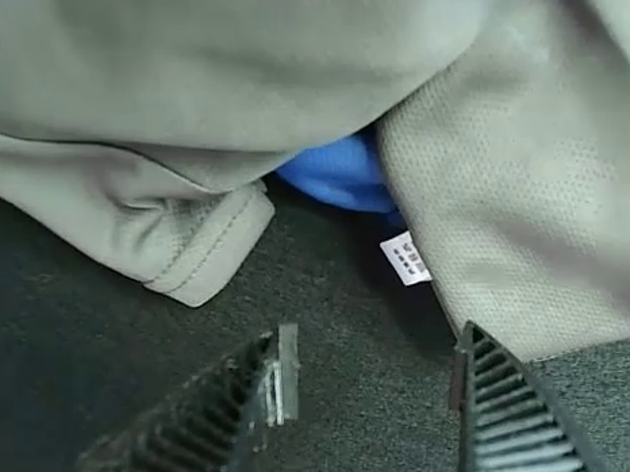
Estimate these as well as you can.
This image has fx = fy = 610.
Query: If I'm looking through this camera, how far away is the white label seen at (404,256)? Reply in plain English.
Result: The white label seen at (404,256) sits about 171 millimeters away.
Query: Could you estimate how far the spot at pixel (76,177) is from the camera? Reply in plain English.
Result: I'd estimate 162 millimeters.
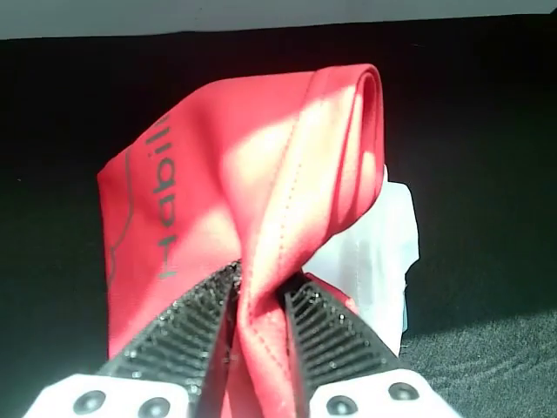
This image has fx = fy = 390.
Query: If I'm looking through this camera, how far away is the spot at pixel (374,376)? Reply in plain English.
Result: The spot at pixel (374,376) sits about 80 millimeters away.
Query: Could you estimate how far the spot at pixel (90,301) is from the camera? Reply in plain English.
Result: I'd estimate 268 millimeters.
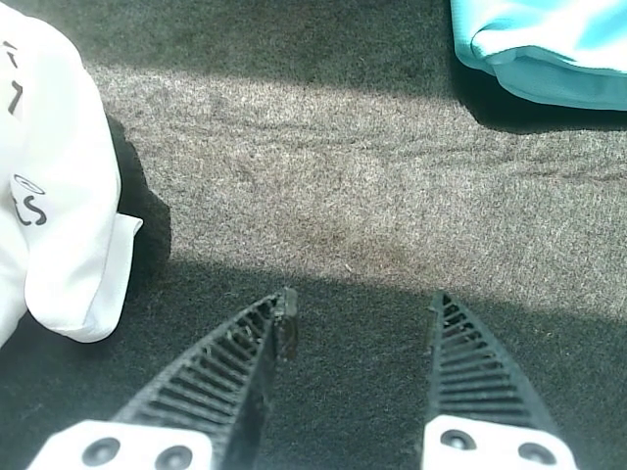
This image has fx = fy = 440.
Query: If I'm looking through this camera, how far away is the spot at pixel (16,397)? Reply in plain English.
Result: The spot at pixel (16,397) sits about 198 millimeters away.
Query: Could you estimate how far the teal shirt seen at (550,49) is from the camera? Reply in plain English.
Result: I'd estimate 187 millimeters.
